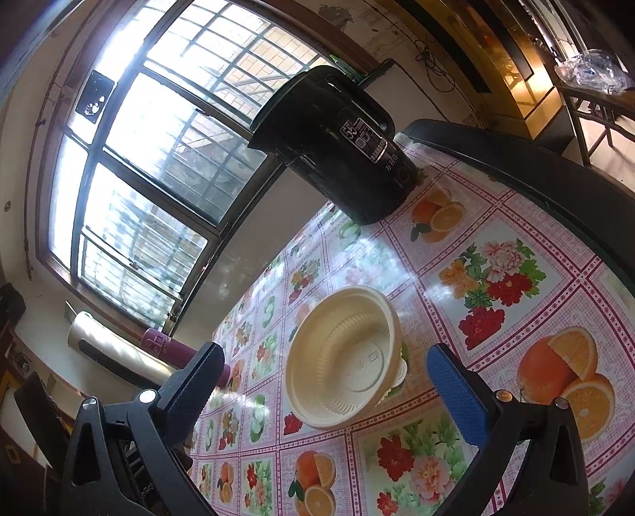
- depth of the spot at <457, 206> (centimeters): 25.0
- camera depth of the spot at <185, 338> (centimeters): 173.3
- the spot at <266, 253> camera depth (centimeters): 135.4
